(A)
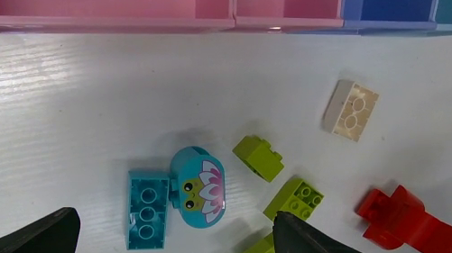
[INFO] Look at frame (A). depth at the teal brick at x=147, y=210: 0.294 m
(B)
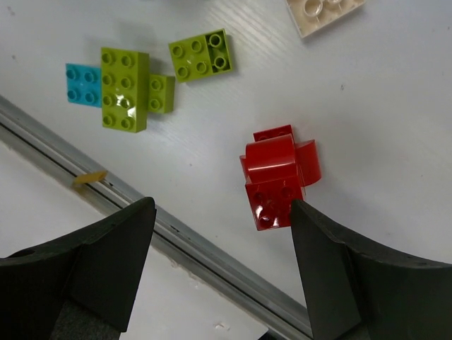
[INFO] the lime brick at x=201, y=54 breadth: 0.030 m
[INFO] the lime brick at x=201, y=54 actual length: 0.047 m
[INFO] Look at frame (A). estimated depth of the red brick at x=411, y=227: 0.307 m
